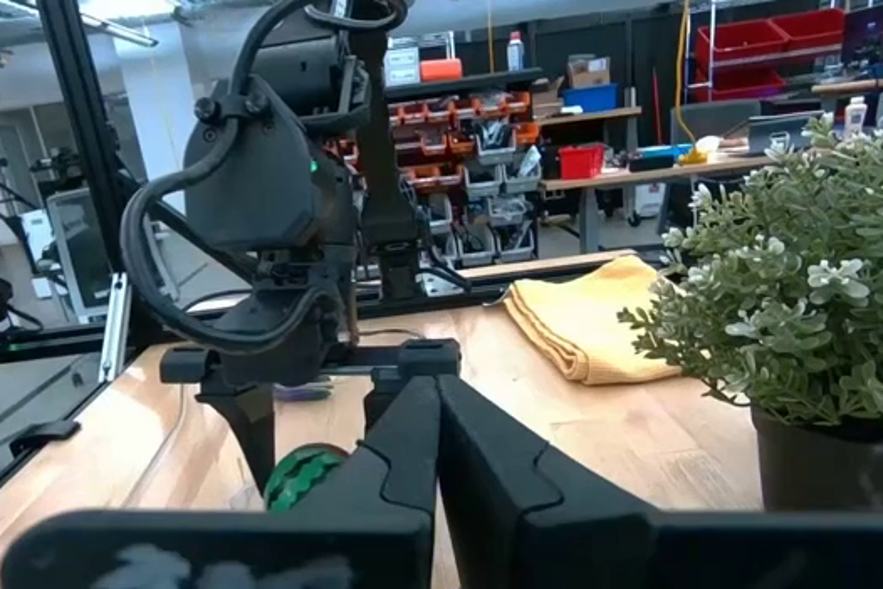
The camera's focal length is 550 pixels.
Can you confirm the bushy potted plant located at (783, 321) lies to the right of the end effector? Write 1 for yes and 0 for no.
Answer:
1
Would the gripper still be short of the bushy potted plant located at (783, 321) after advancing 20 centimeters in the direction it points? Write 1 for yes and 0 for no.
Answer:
0
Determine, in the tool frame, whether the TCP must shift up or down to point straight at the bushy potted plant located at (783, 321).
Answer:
down
